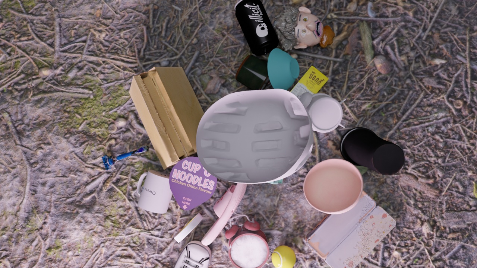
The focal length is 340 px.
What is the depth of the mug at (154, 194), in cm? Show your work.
Edge pixels: (154, 170), (154, 212)
Physical span across the view ≈ 11.9 cm
Span in pixels = 212 - 170 = 42 px
Distance from the camera = focal length × physical span / span in pixels = 340 × 11.9 / 42 = 96.3 cm
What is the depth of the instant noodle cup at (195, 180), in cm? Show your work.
Edge pixels: (174, 165), (206, 201)
Physical span across the view ≈ 12.9 cm
Span in pixels = √((206 - 174)² + (201 - 165)²) = 48 px
Distance from the camera = focal length × physical span / span in pixels = 340 × 12.9 / 48 = 91.4 cm
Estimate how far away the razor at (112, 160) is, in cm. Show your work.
Edge pixels: (104, 166), (147, 146)
Physical span across the view ≈ 13.9 cm
Span in pixels = √((147 - 104)² + (166 - 146)²) = 47 px
Distance from the camera = focal length × physical span / span in pixels = 340 × 13.9 / 47 = 100.6 cm
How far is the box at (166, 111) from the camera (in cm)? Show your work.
Edge pixels: (150, 69), (190, 155)
Physical span across the view ≈ 25.8 cm
Span in pixels = √((190 - 150)² + (155 - 69)²) = 95 px
Distance from the camera = focal length × physical span / span in pixels = 340 × 25.8 / 95 = 92.3 cm
